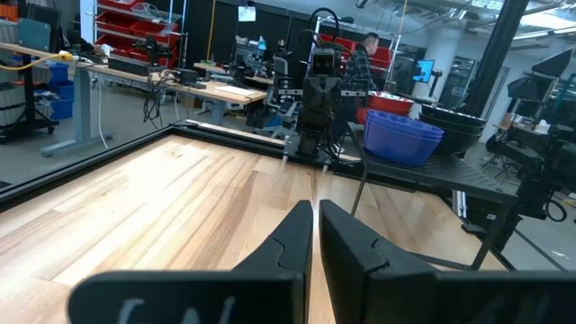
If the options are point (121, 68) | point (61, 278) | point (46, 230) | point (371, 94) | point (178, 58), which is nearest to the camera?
point (61, 278)

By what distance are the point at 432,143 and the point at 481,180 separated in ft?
0.355

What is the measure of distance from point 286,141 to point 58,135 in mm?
2915

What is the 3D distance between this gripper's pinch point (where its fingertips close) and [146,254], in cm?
30.7

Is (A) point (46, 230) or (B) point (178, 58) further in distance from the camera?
(B) point (178, 58)

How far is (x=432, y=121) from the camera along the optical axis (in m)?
0.522

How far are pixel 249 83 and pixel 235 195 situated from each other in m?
2.925

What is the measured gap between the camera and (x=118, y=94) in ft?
13.920

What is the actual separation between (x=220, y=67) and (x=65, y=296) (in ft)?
12.274

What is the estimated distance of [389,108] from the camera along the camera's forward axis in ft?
1.849

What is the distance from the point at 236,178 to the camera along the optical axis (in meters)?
0.596

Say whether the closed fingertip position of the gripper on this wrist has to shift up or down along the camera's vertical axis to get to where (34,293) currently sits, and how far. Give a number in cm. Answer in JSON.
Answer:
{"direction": "down", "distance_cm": 9.9}

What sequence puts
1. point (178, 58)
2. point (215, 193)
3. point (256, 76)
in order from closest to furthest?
point (215, 193)
point (256, 76)
point (178, 58)

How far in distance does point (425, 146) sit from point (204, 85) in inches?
77.72

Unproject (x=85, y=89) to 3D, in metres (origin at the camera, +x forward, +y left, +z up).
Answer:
(2.504, 1.783, 0.657)

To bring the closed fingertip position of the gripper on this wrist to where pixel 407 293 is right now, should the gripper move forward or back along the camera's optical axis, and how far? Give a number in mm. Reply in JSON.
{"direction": "back", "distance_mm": 66}

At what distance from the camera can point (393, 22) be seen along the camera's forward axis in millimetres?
3699

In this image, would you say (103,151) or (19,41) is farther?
(19,41)

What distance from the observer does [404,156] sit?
0.423 meters

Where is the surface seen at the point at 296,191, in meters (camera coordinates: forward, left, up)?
(0.599, -0.012, -0.053)

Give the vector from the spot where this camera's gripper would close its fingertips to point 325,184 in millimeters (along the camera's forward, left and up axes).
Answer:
(555, -69, -26)

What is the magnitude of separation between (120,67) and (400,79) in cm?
300.1

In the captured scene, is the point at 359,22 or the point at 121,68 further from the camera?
the point at 359,22

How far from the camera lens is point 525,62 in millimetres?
3941

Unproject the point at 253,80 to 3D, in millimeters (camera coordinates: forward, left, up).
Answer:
(3274, 418, 951)

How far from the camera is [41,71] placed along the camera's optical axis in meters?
2.613

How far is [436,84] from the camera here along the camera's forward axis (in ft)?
12.114
